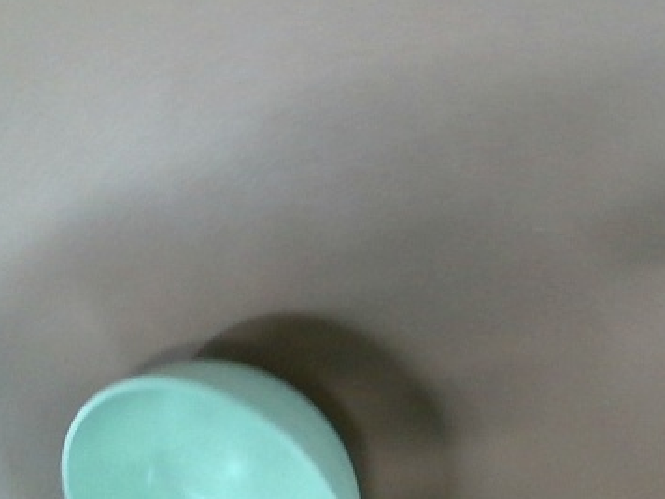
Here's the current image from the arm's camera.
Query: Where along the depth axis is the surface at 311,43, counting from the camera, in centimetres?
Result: Close to 27.0cm.
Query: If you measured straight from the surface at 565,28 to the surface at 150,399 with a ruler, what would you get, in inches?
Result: 8.8in or so.
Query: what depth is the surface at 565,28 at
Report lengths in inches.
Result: It's about 9.3in away.
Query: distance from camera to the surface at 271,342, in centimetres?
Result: It's 32.4cm away.
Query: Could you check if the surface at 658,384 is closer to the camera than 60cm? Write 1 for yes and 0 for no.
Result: 1
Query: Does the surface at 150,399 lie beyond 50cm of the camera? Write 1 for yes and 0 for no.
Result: 0
